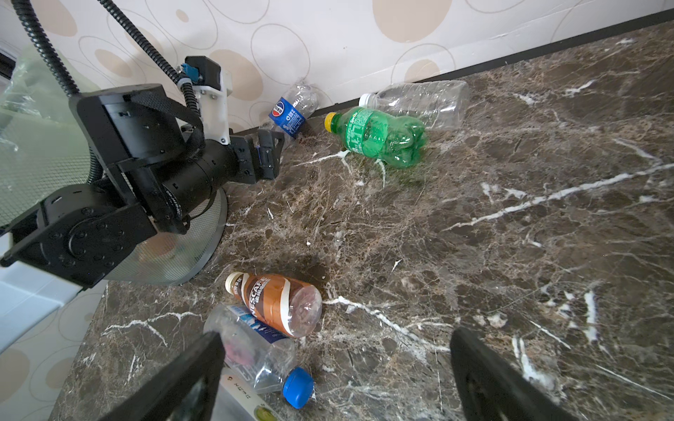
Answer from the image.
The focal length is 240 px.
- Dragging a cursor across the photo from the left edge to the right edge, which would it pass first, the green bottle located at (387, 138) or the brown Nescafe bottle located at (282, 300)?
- The brown Nescafe bottle.
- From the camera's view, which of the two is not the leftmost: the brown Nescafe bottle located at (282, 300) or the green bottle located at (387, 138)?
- The green bottle.
